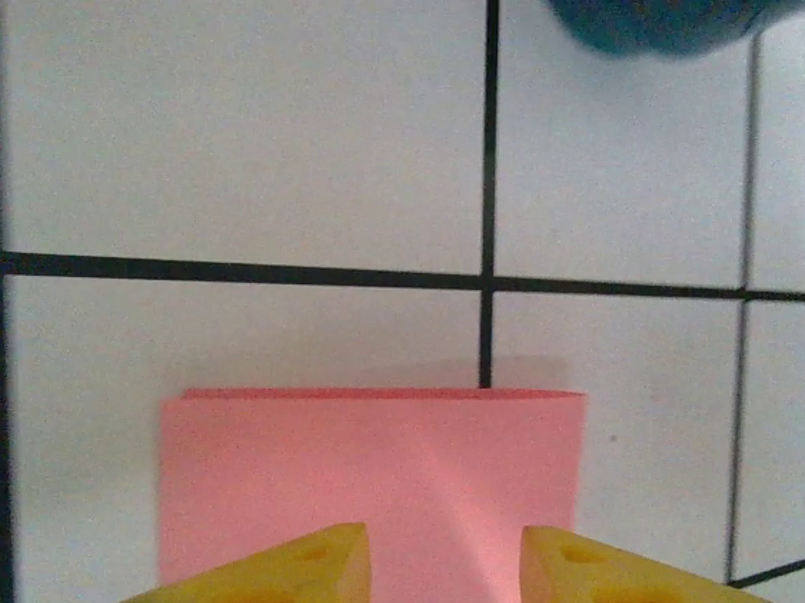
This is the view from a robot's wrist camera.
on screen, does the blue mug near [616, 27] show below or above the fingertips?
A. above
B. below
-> A
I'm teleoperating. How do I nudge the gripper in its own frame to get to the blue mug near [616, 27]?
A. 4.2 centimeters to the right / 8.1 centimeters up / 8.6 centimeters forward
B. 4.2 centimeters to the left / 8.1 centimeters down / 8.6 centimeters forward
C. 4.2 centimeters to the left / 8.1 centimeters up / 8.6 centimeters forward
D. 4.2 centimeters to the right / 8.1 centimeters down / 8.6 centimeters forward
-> A
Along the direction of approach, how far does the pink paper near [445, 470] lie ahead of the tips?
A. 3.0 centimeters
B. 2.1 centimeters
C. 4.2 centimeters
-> C
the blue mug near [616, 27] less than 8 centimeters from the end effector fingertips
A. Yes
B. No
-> B
